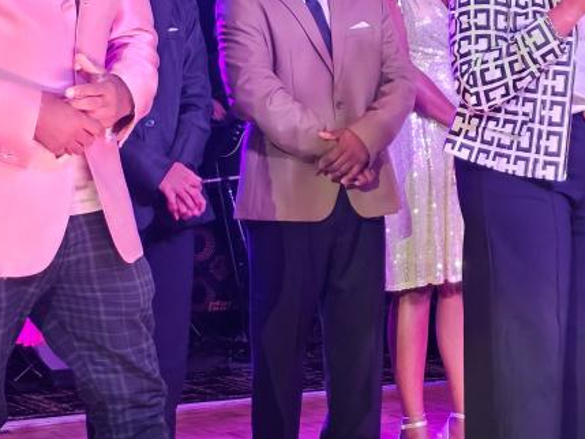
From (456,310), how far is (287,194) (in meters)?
0.87

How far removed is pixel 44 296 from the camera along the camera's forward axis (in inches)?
111

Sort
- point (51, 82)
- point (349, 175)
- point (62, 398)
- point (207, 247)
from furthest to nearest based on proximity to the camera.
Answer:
1. point (207, 247)
2. point (62, 398)
3. point (349, 175)
4. point (51, 82)

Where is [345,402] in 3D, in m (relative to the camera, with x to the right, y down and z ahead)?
(0.15, 0.53, 4.30)

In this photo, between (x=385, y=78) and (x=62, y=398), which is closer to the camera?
(x=385, y=78)

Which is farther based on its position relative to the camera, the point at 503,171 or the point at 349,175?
the point at 349,175

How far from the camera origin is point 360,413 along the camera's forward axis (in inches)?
169

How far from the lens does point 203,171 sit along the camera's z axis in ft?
28.7

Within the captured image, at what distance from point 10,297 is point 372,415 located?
71.5 inches

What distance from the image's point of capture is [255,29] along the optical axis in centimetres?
420

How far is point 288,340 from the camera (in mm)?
4205

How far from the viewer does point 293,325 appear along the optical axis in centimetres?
419

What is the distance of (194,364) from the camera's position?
24.5 ft

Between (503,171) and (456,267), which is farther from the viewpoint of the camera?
(456,267)

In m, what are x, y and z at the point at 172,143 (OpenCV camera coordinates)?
(-0.33, -0.21, 4.10)

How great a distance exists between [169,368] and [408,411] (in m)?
0.94

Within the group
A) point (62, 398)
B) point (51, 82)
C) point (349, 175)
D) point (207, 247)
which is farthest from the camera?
point (207, 247)

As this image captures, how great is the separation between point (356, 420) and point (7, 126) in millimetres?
1978

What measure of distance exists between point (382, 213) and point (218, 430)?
1.70 m

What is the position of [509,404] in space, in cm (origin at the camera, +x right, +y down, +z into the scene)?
(43, 37, 298)

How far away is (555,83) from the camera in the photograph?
2.95 m

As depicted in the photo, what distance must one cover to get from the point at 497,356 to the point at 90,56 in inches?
39.0

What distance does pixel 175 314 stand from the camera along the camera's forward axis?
13.1 ft
